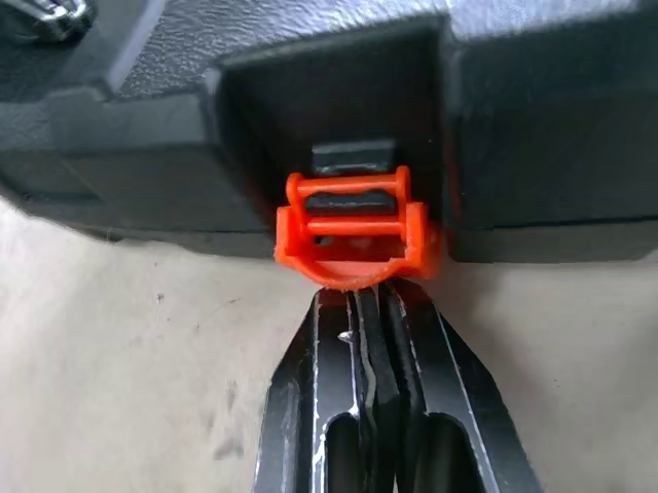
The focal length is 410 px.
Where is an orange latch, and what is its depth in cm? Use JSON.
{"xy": [345, 252], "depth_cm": 8.0}
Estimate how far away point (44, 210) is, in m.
0.112
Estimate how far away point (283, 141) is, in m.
0.078
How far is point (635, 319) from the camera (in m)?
0.083
